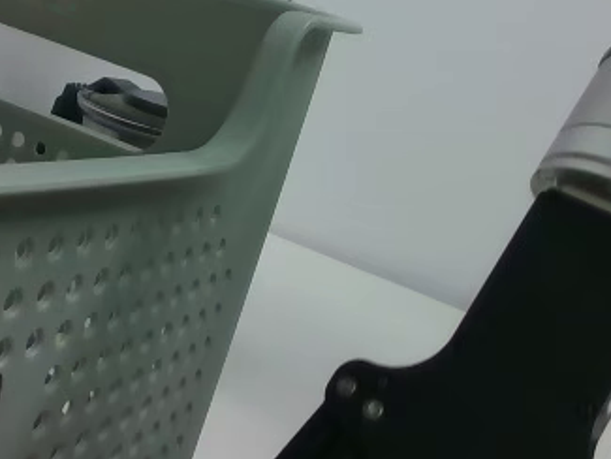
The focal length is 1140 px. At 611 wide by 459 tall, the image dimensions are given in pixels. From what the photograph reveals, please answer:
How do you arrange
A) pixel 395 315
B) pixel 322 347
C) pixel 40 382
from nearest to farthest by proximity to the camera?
pixel 40 382, pixel 322 347, pixel 395 315

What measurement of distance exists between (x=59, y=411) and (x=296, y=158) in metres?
0.66

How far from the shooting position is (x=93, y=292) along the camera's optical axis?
240 mm

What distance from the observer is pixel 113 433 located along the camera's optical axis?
27.4 cm

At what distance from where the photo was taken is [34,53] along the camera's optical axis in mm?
634

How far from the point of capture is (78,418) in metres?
0.25

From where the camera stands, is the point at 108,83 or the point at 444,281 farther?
the point at 444,281

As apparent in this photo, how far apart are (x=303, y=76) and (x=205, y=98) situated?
0.07 m

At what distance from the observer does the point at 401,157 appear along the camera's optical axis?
0.87 m

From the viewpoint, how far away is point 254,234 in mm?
316

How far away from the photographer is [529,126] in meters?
0.83

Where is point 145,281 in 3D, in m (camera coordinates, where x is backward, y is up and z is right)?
(-0.262, -0.012, -0.037)

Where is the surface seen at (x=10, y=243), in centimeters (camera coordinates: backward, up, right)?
(-20.5, -0.3, -5.3)

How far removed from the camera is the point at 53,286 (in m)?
0.23

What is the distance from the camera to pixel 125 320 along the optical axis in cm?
25.9

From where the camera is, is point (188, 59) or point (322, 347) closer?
point (188, 59)

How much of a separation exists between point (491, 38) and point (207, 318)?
22.71 inches

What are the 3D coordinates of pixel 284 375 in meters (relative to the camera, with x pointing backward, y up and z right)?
(-0.597, -0.075, -0.011)

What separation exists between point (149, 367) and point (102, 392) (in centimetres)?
2.2

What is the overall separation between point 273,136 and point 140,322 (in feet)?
0.20

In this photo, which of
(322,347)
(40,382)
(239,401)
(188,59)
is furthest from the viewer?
(322,347)

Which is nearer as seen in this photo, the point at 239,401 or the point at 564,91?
the point at 239,401

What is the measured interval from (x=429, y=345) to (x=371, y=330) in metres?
0.04
